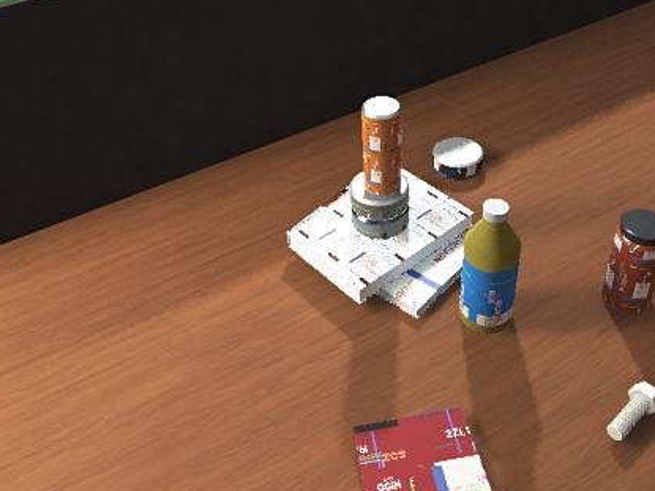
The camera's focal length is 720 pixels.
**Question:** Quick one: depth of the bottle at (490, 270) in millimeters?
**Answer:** 882 mm

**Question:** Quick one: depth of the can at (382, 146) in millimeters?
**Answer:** 939 mm

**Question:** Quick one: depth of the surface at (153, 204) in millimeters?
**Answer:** 1205 mm

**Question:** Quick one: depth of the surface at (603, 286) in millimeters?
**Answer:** 979 mm

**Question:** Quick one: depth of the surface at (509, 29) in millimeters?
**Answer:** 1462 mm

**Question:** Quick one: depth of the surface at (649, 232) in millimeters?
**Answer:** 879 mm

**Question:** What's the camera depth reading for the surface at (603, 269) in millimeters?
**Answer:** 1030 mm

